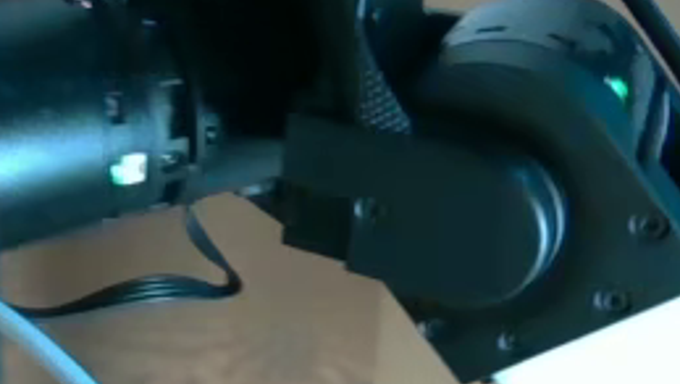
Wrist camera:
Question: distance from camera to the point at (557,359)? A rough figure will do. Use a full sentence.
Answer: From the viewpoint of this photo, the point at (557,359) is 19cm away.

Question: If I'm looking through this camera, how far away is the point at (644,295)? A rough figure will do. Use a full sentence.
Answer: From where the picture was taken, the point at (644,295) is about 17cm away.

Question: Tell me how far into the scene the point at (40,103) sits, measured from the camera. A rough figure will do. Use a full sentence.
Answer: The camera is separated from the point at (40,103) by 16cm.

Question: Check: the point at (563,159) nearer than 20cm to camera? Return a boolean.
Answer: true

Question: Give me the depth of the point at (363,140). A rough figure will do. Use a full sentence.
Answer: The distance between the lens and the point at (363,140) is 17cm.

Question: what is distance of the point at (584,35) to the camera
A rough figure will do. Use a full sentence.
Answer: Seen from the camera, the point at (584,35) lies at a depth of 18cm.

